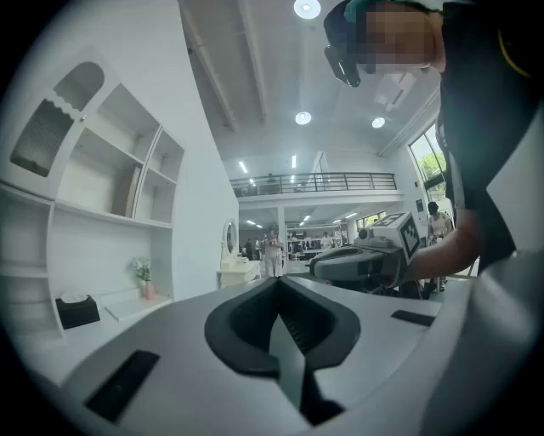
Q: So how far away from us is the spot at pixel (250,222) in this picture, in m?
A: Approximately 5.21 m.
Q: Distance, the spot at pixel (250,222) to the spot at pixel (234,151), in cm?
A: Somewhere around 308 cm.
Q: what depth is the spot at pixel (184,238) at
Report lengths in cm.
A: The camera is 109 cm from the spot at pixel (184,238).
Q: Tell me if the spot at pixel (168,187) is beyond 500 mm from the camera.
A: yep
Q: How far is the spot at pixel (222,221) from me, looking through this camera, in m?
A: The depth is 2.06 m.
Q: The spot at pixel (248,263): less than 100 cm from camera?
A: nope
